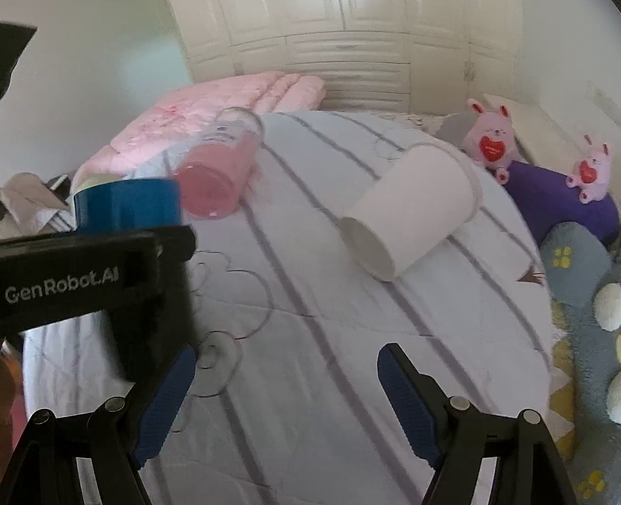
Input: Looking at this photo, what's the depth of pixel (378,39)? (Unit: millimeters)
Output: Roughly 1356 mm.
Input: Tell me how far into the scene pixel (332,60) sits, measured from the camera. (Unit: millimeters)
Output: Around 1532 mm.
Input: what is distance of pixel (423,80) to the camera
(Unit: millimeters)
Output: About 1474 mm from the camera.
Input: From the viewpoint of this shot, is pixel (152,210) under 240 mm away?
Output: Yes.
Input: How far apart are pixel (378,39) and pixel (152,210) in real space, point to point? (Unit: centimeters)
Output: That's roughly 186.0 cm.
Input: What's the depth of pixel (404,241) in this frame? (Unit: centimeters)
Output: Looks like 15.8 cm.
